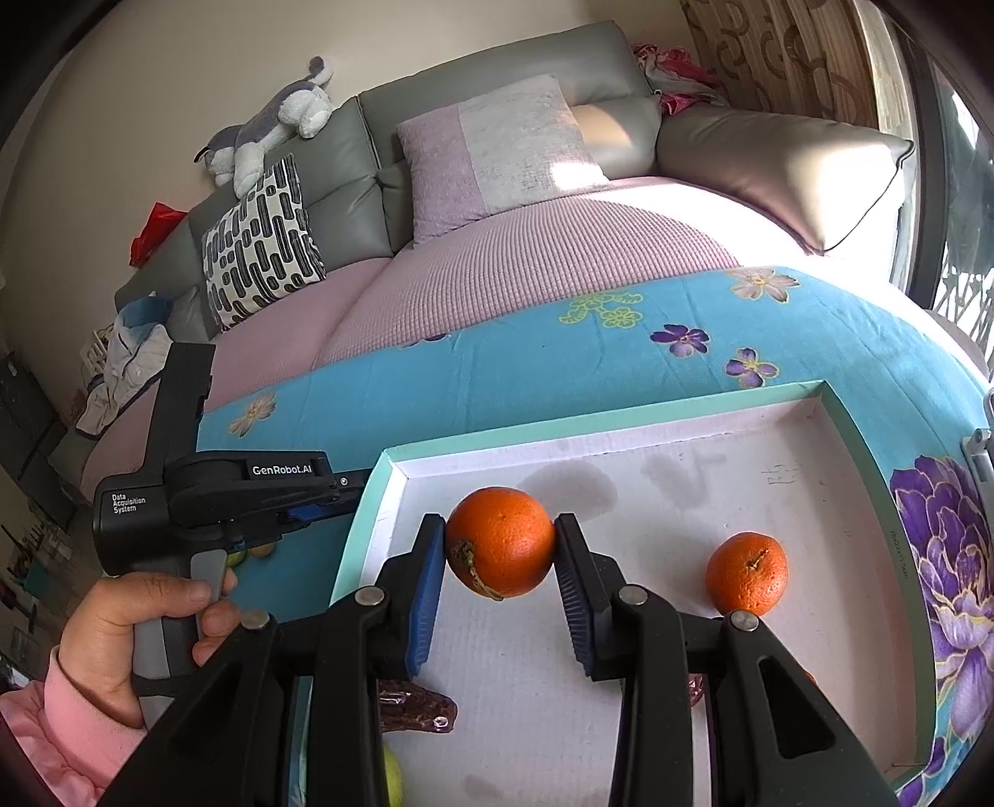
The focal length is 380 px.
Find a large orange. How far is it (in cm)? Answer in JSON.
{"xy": [498, 533], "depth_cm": 10.1}
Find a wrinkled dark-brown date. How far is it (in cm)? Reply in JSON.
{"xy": [409, 707], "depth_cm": 12.8}
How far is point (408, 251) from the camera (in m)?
0.702
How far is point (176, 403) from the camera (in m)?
0.131
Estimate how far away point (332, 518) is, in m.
0.261
